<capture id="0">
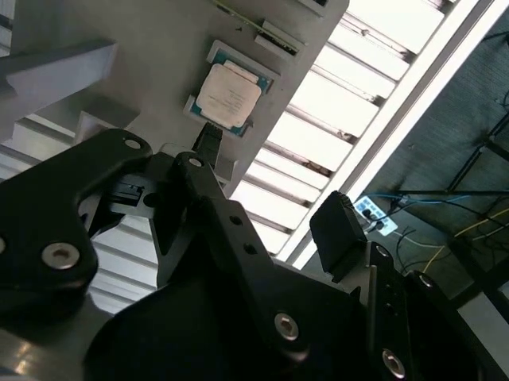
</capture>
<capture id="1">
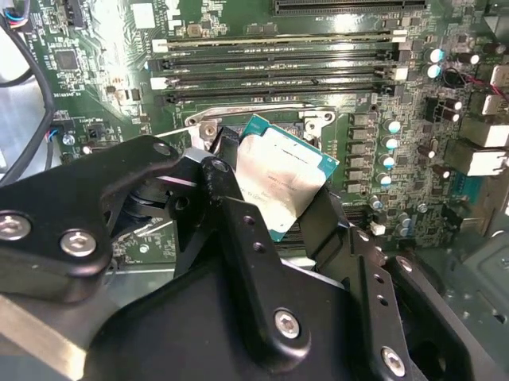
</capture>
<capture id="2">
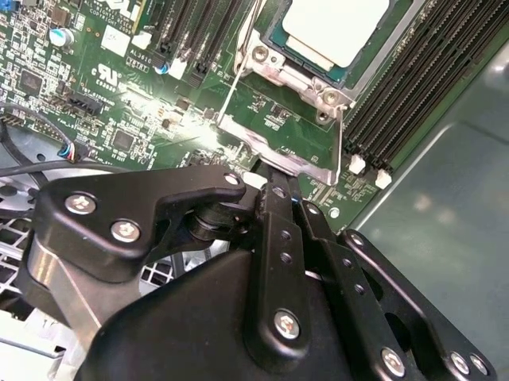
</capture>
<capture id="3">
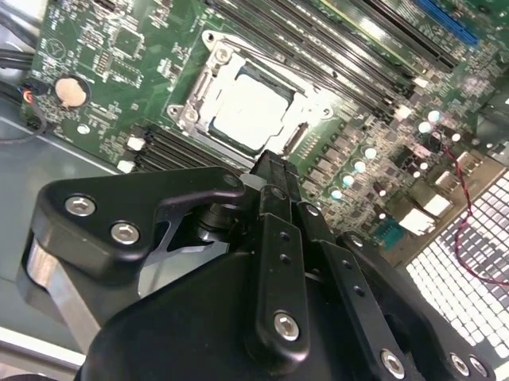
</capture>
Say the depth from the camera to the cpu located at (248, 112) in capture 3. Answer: The z-distance from the camera to the cpu located at (248, 112) in capture 3 is 22.1 cm.
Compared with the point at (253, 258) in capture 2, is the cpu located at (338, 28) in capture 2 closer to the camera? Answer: no
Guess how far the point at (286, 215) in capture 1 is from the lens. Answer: In camera coordinates, the point at (286, 215) in capture 1 has a depth of 15.7 cm.
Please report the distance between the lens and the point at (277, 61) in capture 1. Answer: The point at (277, 61) in capture 1 sits 20.2 cm from the camera.
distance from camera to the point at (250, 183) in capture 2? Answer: From the lens, the point at (250, 183) in capture 2 is about 14.1 cm away.
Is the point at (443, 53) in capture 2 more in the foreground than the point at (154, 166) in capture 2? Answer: yes
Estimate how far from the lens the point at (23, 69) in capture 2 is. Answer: The range from the camera to the point at (23, 69) in capture 2 is 17.7 cm.
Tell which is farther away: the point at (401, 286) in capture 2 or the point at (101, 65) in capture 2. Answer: Of the point at (401, 286) in capture 2 and the point at (101, 65) in capture 2, the one sitting further away is the point at (101, 65) in capture 2.
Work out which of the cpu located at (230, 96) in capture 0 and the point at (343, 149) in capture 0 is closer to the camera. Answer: Depth-wise, of the cpu located at (230, 96) in capture 0 and the point at (343, 149) in capture 0, the nearer is the cpu located at (230, 96) in capture 0.
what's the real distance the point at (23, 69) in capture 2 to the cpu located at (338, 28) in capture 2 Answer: Taking depth into account, the point at (23, 69) in capture 2 and the cpu located at (338, 28) in capture 2 are 17.7 cm apart.
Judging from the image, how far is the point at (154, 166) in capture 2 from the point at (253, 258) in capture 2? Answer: The straight-line distance between the point at (154, 166) in capture 2 and the point at (253, 258) in capture 2 is 14.0 cm.
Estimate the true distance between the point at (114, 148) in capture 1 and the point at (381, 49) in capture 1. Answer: Taking depth into account, the point at (114, 148) in capture 1 and the point at (381, 49) in capture 1 are 17.7 cm apart.
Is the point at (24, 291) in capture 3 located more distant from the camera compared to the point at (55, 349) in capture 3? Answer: no
